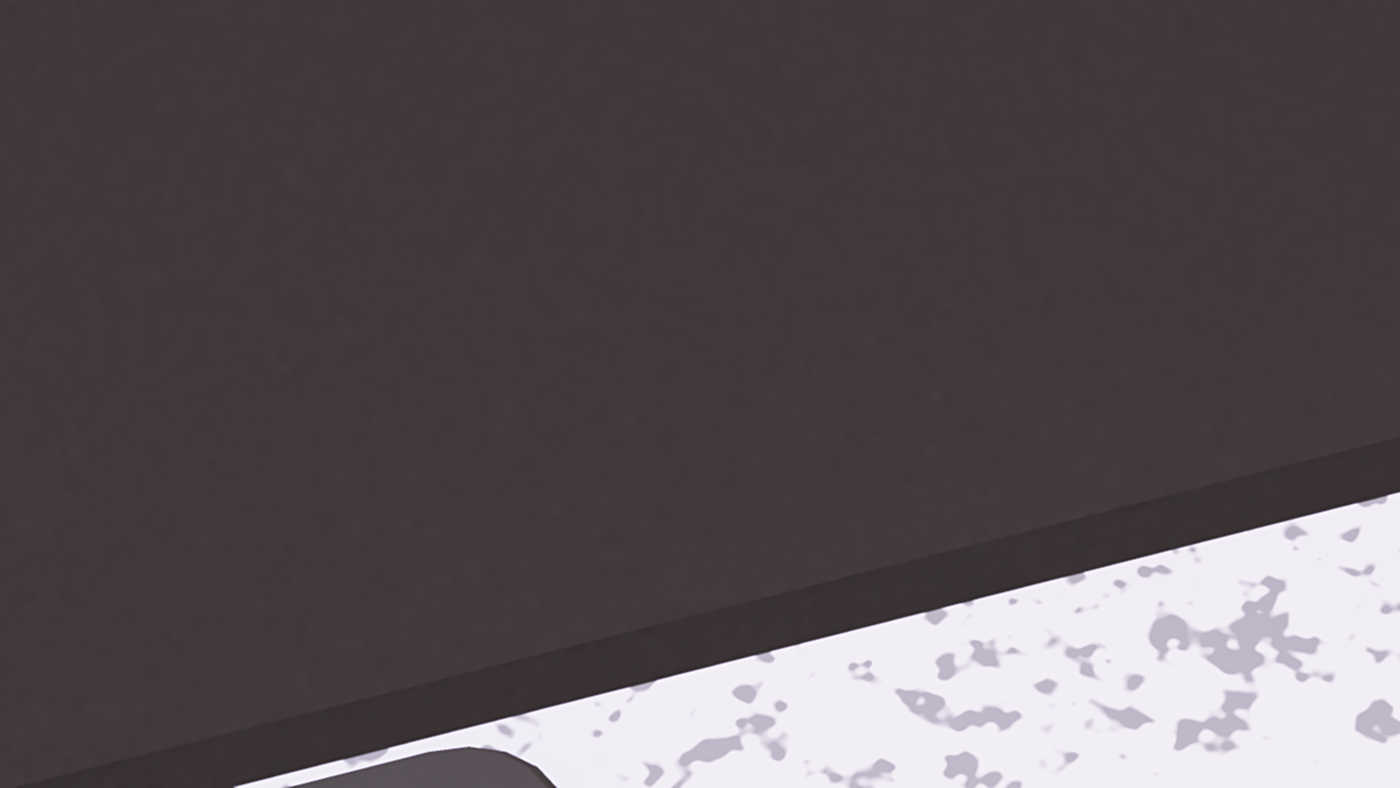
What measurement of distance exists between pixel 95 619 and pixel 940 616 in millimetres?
210

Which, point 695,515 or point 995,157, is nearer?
point 995,157

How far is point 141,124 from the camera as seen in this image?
22.3cm

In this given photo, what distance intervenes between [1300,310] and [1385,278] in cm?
1.1

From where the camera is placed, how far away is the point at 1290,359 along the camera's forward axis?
10.66 inches

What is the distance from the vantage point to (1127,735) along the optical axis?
407mm

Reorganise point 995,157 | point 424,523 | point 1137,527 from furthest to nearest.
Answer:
1. point 1137,527
2. point 424,523
3. point 995,157

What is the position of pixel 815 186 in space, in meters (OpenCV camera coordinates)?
(0.013, -0.023, 0.242)

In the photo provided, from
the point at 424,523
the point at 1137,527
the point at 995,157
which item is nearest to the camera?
the point at 995,157

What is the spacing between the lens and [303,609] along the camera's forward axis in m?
0.27

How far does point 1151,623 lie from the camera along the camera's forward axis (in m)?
0.42

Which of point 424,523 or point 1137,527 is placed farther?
point 1137,527

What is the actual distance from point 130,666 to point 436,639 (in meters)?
0.04

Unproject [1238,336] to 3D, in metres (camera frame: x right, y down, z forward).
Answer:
(0.066, -0.007, 0.267)

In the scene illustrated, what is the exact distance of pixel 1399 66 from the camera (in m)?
0.24

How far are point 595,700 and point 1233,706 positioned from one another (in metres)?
0.12

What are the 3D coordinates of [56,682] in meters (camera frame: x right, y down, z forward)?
(-0.080, 0.036, 0.272)

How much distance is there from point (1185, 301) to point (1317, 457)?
36 mm

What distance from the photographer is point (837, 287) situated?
9.91 inches

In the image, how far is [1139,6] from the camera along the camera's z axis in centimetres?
23.4

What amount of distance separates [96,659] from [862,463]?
0.10 metres

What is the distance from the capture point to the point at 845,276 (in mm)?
251

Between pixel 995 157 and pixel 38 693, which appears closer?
pixel 995 157
